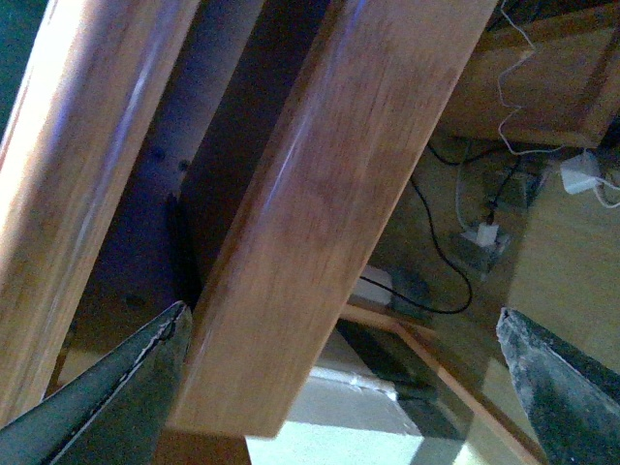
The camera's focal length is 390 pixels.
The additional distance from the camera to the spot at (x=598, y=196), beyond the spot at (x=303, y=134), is 56.4 cm.
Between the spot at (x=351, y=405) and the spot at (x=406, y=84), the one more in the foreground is the spot at (x=406, y=84).
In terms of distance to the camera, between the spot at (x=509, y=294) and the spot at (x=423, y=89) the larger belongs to the spot at (x=509, y=294).
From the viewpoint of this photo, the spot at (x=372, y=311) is 79.9 cm away.
